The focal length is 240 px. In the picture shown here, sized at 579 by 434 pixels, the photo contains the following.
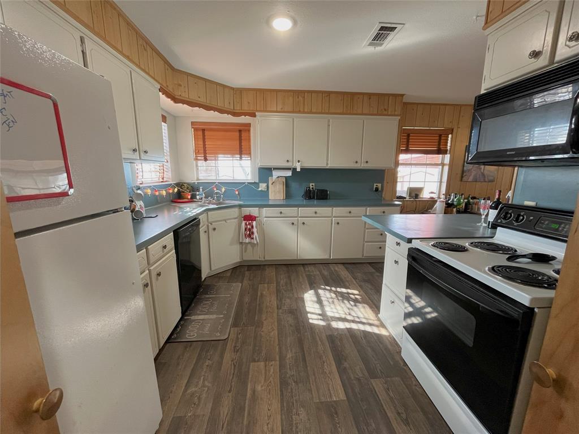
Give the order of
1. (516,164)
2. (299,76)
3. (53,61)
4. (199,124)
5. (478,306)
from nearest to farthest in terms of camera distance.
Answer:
1. (53,61)
2. (478,306)
3. (516,164)
4. (299,76)
5. (199,124)

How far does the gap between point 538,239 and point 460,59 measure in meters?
1.93

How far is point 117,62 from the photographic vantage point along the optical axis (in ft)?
5.36

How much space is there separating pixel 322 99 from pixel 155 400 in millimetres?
3512

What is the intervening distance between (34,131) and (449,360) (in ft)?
6.11

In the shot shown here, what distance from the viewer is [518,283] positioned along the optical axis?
3.03 feet

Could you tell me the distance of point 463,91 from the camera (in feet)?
10.3

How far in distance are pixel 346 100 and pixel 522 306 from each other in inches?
124

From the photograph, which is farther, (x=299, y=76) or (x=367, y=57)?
(x=299, y=76)

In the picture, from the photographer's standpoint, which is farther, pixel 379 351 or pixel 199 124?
pixel 199 124

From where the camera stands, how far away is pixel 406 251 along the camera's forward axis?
169cm

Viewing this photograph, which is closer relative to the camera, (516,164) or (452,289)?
(452,289)

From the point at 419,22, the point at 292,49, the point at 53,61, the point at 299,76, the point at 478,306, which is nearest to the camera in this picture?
the point at 53,61

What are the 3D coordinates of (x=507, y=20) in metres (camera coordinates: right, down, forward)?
(1.18, -1.07, 1.28)

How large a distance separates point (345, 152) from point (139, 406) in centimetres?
333

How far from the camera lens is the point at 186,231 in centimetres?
213

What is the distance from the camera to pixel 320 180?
3785mm

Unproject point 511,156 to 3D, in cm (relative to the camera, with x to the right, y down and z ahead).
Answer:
(111, -30, 118)

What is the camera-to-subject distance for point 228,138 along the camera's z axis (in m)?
3.62

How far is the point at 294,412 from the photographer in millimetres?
1341

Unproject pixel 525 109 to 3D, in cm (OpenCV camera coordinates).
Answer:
(113, -51, 113)

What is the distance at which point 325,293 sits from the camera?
2.64m

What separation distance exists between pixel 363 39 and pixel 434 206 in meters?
2.82
